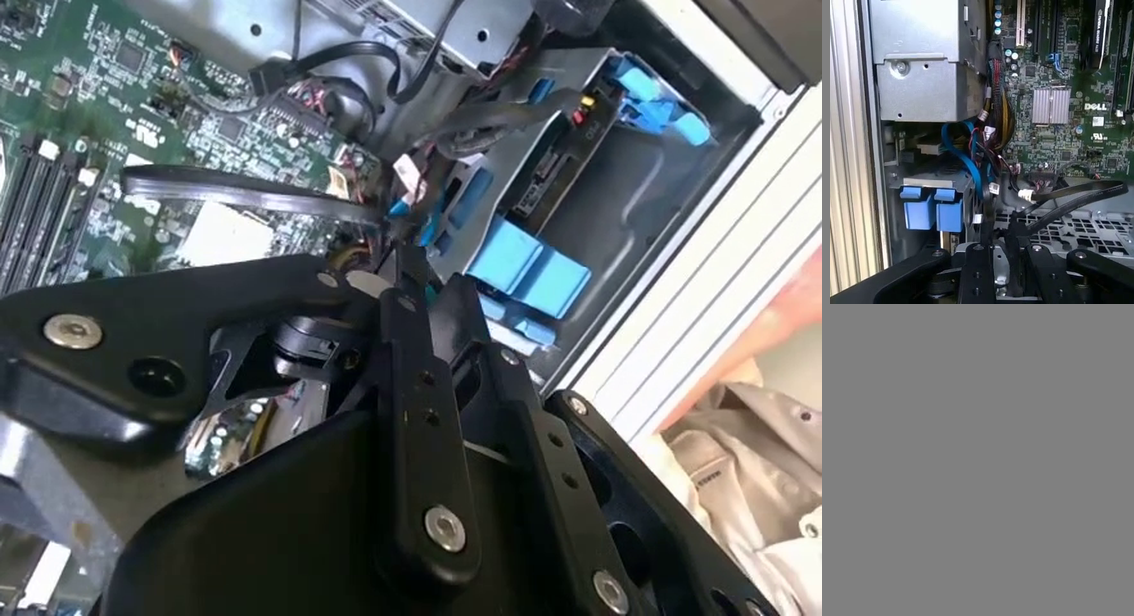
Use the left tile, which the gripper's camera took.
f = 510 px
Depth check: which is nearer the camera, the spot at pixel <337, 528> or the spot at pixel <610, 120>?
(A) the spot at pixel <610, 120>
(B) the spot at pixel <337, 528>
B
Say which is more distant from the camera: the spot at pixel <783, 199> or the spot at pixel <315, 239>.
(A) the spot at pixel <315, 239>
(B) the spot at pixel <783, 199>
B
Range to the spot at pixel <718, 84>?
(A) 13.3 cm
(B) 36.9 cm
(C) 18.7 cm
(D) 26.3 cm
C
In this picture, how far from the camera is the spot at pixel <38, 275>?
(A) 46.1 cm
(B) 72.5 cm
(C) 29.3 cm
C
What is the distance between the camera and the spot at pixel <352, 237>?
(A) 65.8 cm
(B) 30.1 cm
B
